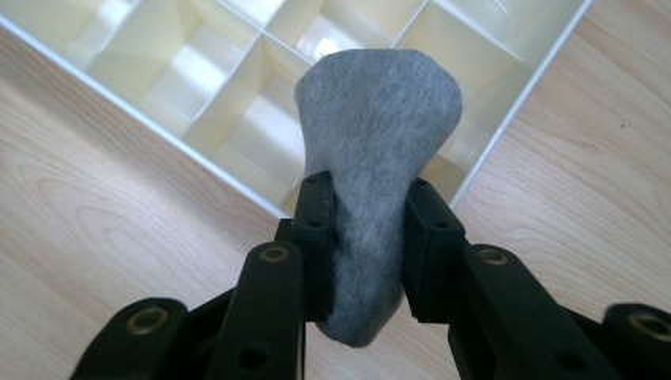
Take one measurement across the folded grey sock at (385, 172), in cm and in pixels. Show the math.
Real size ≈ 6.8 cm
Endpoints: (373, 49), (398, 306)
Apparent size = sqrt((398 - 373)^2 + (306 - 49)^2) = 258 px
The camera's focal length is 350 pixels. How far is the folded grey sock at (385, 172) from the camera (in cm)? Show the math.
Depth = focal length * real size / apparent size = 350 * 6.8 / 258 = 9.2 cm
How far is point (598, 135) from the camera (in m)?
0.22
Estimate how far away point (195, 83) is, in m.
0.21
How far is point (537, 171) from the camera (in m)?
0.22
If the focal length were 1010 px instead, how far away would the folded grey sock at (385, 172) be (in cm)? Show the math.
Depth = focal length * real size / apparent size = 1010 * 6.8 / 258 = 26.6 cm
